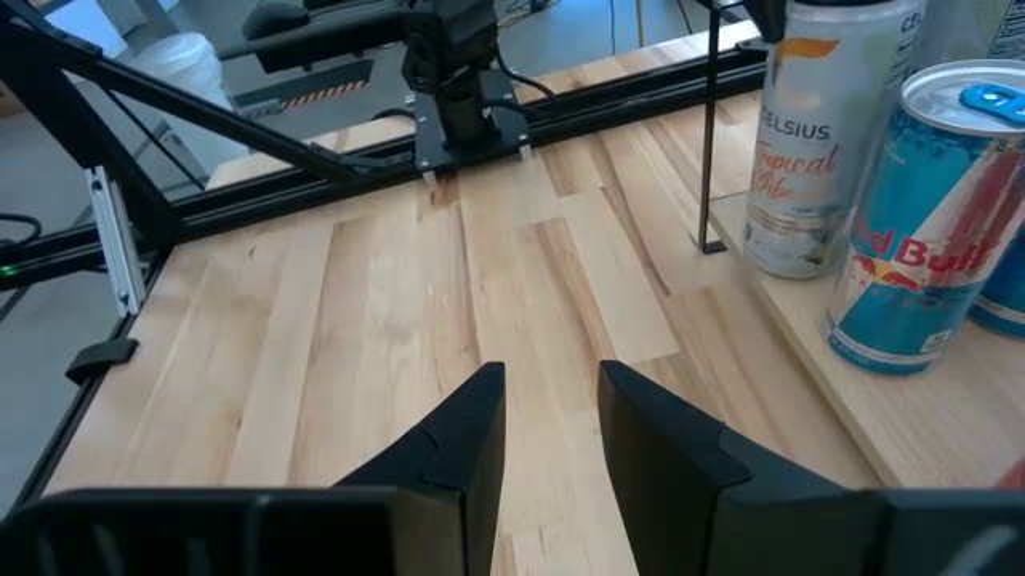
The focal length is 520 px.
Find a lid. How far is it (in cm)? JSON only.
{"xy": [958, 95], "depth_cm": 18.6}
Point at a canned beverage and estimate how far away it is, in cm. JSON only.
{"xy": [940, 210], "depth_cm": 18.9}
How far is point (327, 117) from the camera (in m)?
2.845
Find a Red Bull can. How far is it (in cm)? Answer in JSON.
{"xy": [998, 311], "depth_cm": 25.1}
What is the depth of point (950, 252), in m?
0.198
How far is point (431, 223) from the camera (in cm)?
51.2
